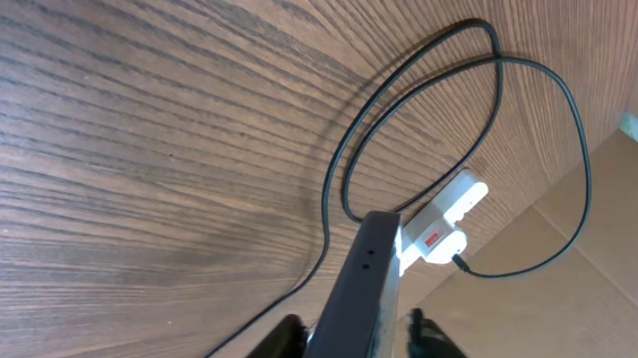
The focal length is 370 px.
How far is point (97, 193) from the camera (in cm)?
18.3
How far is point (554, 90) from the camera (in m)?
0.408
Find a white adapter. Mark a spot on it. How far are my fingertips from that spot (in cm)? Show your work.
Where the fingertips would meet: at (359, 333), depth ≈ 9.5 cm
White adapter: at (433, 238), depth ≈ 40.8 cm
Ahead = object depth - fingertip depth = 40.8 - 9.5 = 31.3 cm
Right of the fingertips ≈ 7.9 cm
Down from the fingertips ≈ 0.5 cm
Distance = √(ahead² + right² + down²) = √(31.3² + 7.9² + 0.5²) = 32.3 cm
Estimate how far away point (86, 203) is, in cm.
18.3
